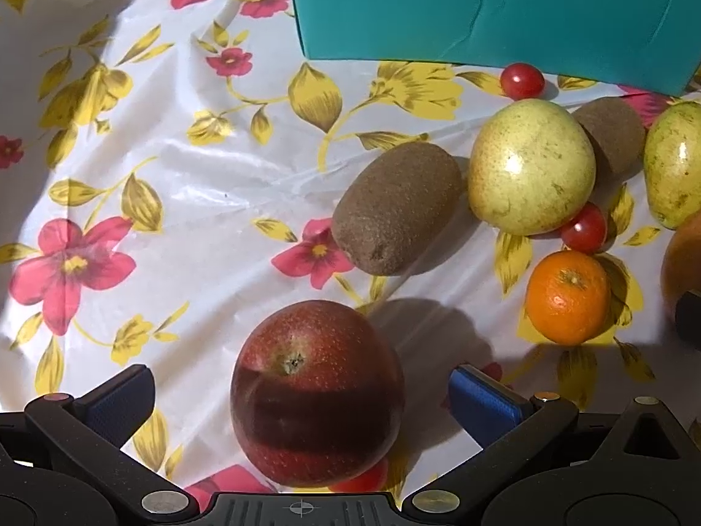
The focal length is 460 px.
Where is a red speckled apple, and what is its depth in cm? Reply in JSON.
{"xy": [317, 385], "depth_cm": 14.0}
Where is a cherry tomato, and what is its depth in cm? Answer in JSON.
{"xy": [521, 80], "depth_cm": 23.1}
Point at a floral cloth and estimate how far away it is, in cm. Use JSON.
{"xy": [85, 163], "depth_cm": 26.0}
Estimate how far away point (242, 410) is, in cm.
14.9
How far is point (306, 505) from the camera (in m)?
0.061
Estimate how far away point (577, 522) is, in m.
0.050
